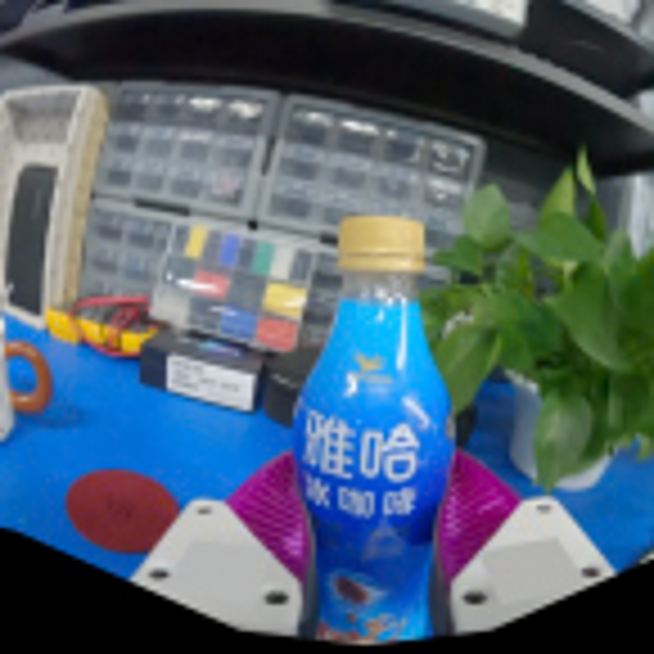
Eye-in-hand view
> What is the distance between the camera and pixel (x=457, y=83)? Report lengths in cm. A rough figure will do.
Around 42 cm
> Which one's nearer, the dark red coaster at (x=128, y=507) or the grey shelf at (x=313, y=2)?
The dark red coaster
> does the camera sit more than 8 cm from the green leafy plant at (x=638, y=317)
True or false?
True
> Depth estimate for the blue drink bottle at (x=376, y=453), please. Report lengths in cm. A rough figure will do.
Around 10 cm
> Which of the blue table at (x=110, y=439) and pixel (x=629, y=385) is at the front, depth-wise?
Pixel (x=629, y=385)
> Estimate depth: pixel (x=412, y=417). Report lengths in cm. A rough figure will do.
Around 10 cm
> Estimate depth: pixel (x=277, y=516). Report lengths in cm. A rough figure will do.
Around 10 cm
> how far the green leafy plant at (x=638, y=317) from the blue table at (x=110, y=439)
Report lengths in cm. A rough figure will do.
Around 42 cm
